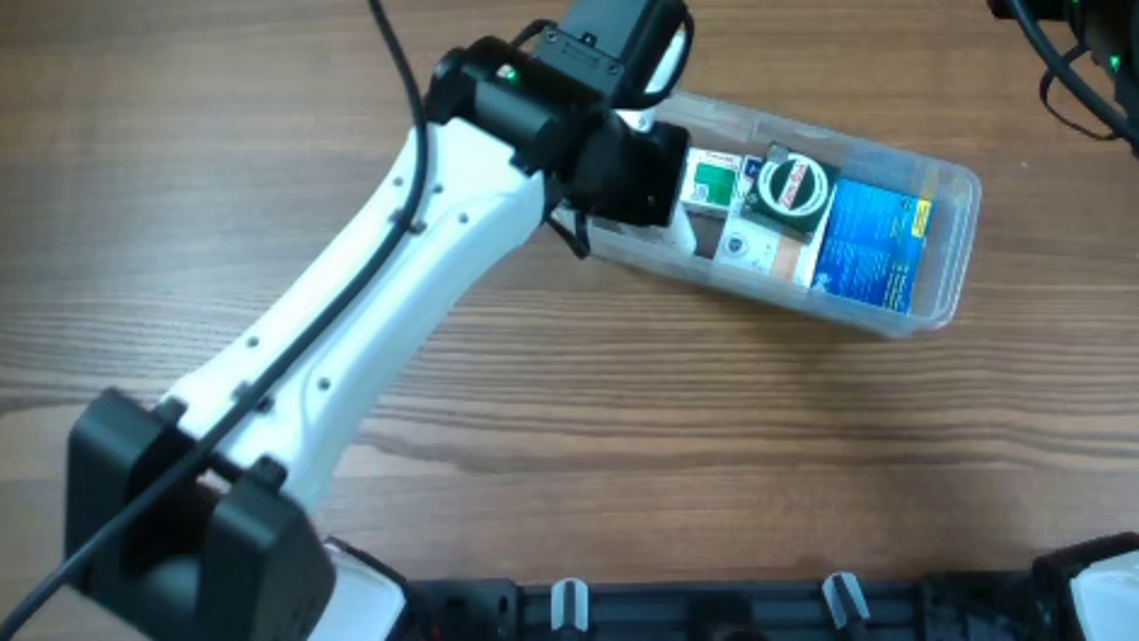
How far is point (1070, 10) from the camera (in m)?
0.52
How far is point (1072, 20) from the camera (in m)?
0.52
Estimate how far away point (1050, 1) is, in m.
0.56
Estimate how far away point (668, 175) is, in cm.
68.1
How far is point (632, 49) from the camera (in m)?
0.59
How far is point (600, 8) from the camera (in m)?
0.57
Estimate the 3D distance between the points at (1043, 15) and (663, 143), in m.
0.24
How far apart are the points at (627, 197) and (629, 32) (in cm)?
14.4
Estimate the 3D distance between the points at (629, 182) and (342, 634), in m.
0.30
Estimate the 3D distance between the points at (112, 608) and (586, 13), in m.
0.34
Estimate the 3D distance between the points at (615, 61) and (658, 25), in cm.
4.0
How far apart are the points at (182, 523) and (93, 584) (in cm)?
3.9
